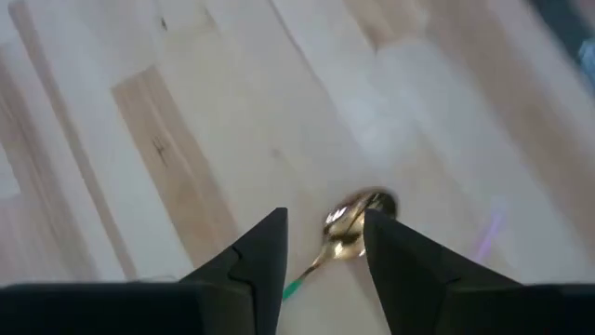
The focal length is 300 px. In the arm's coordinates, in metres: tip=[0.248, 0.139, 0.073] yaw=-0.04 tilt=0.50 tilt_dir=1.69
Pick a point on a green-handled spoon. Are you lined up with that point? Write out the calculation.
Green-handled spoon: at (351, 223)
Where the gripper would land: (326, 216)
Gap right in the picture ≈ 0.016 m
Gap up in the picture ≈ -0.004 m
Picture right, in the arm's axes = (cos(yaw), sin(yaw)) = (cos(-0.04), sin(-0.04)) = (0.999, -0.040)
Picture up, in the arm's axes = (-sin(yaw), cos(yaw)) = (0.040, 0.999)
Move = gap right × picture right + gap up × picture up = 0.016 × (0.999, -0.040) + (-0.004) × (0.040, 0.999) = (0.016, -0.005) m
New position = tip + move = (0.248, 0.139) + (0.016, -0.005) = (0.264, 0.134) m
Distance to move = √(0.016² + (-0.005)²) = 0.017 m
Lined up (within 0.02 m)? 0.017 < 0.02, so yes
